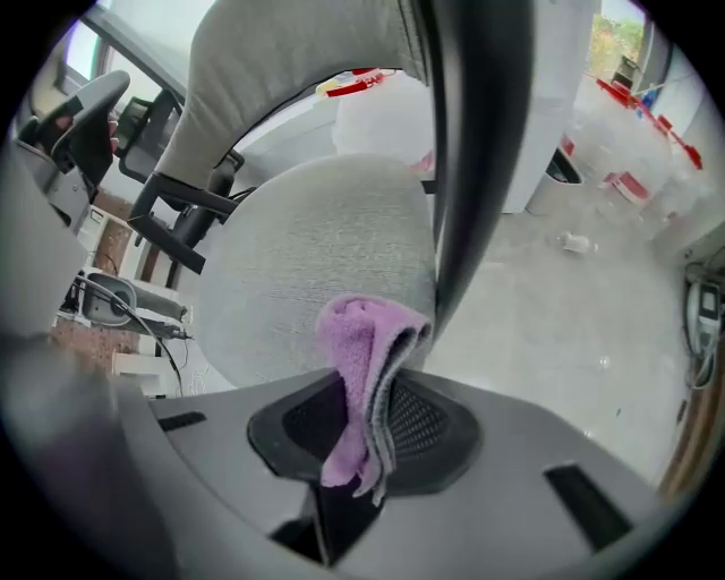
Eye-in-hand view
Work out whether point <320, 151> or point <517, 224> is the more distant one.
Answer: Point <320, 151>.
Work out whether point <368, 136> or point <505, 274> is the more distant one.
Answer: Point <505, 274>.
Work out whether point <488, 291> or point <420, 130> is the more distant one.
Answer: Point <488, 291>.
